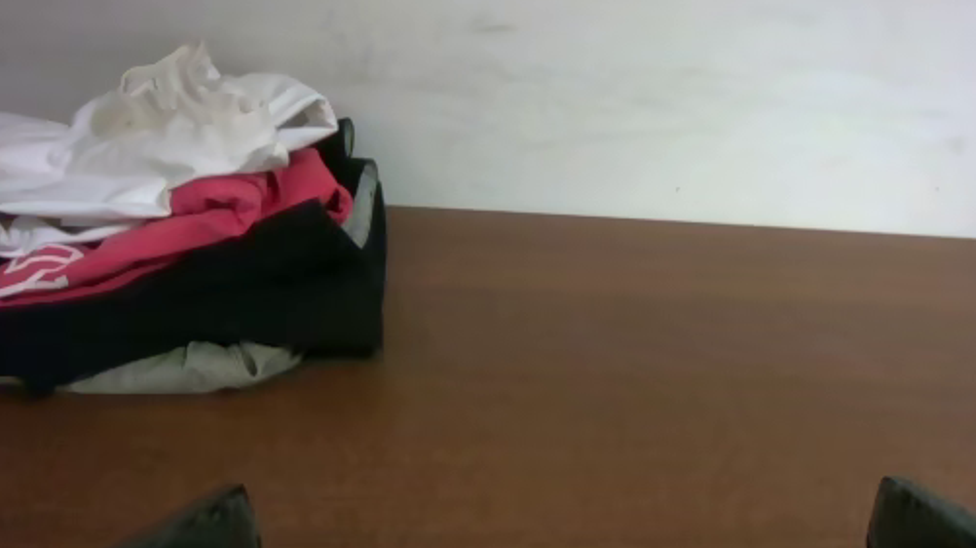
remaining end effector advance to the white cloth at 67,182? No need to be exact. 30 cm
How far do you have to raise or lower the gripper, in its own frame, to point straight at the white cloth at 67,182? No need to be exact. 4 cm down
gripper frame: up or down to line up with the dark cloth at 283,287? down
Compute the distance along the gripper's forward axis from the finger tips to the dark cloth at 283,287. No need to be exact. 28 cm
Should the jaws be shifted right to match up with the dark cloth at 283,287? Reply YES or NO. NO
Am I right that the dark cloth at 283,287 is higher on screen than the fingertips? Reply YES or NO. YES
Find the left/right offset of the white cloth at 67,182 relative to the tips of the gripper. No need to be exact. 31 cm left
